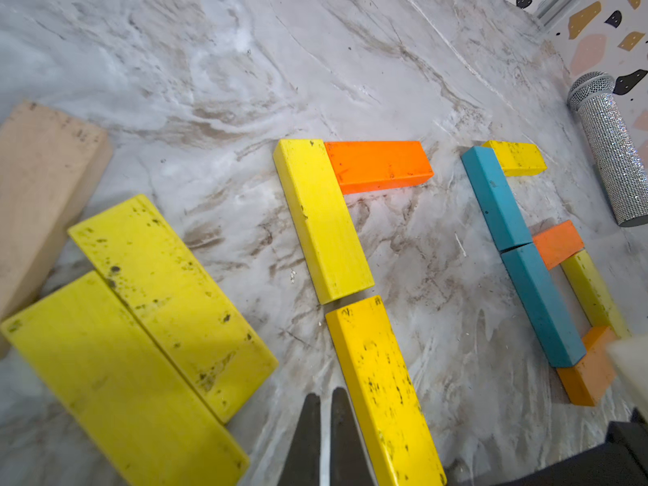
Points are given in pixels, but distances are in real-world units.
- the point at x=624, y=205–the point at x=606, y=131 distance: 4 inches.
- range the point at x=224, y=61 to the point at x=20, y=117: 4 inches.
- further back: the point at x=20, y=117 or the point at x=526, y=312: The point at x=526, y=312.
